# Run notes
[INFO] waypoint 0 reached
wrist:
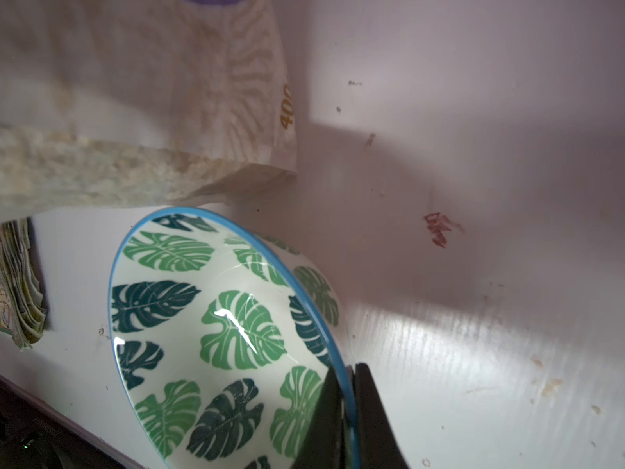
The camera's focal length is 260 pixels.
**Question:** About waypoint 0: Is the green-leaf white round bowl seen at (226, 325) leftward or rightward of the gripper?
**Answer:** Left.

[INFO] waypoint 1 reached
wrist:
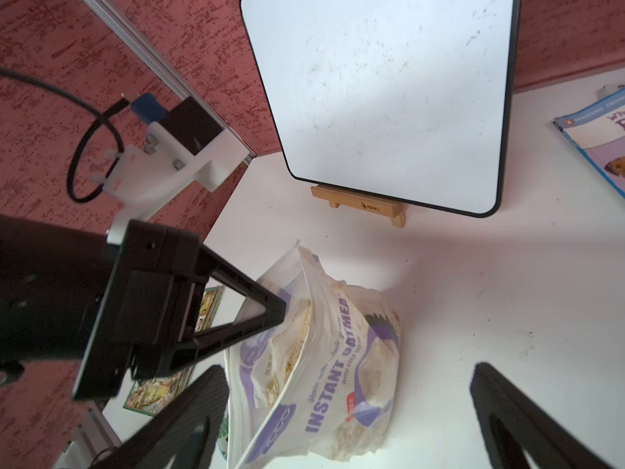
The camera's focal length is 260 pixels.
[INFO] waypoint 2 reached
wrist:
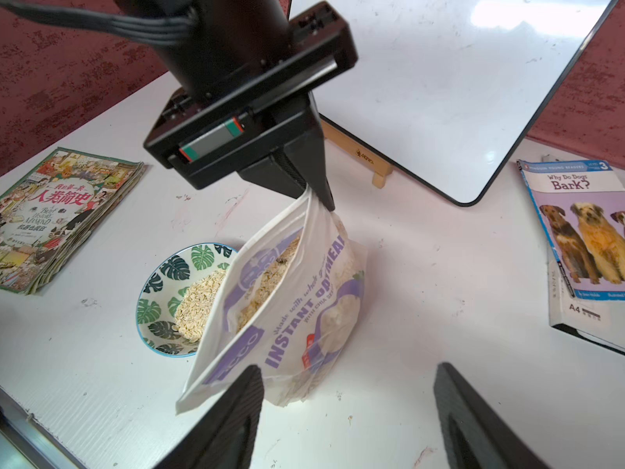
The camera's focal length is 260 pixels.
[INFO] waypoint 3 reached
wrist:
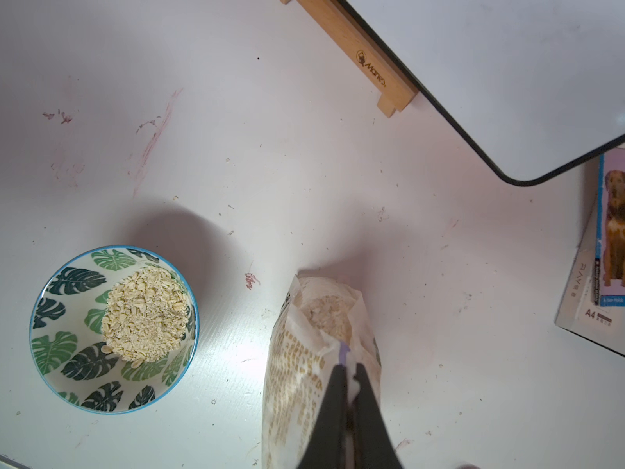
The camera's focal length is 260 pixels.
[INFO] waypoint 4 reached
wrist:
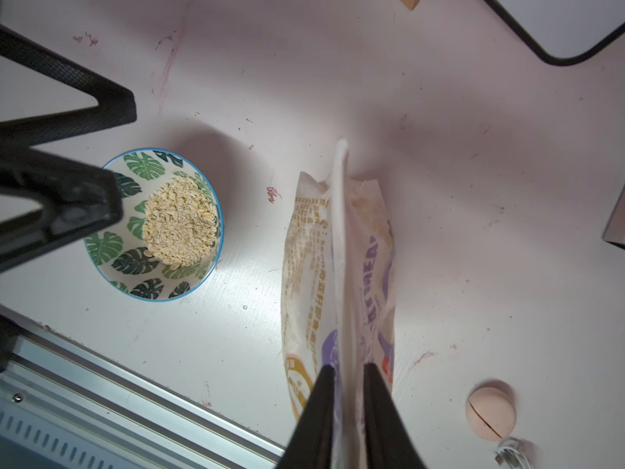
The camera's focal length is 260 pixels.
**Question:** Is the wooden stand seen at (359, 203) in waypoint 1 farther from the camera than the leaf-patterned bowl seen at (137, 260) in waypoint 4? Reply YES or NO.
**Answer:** YES.

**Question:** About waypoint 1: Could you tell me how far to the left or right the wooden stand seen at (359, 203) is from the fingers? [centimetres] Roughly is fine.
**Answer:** Right 2 centimetres.

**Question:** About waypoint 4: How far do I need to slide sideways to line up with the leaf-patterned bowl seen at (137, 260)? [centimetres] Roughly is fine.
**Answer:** Left 20 centimetres.

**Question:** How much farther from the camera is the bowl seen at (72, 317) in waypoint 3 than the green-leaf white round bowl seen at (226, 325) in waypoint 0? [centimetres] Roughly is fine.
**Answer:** 8 centimetres.

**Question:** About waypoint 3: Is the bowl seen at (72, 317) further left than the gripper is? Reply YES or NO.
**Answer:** YES.

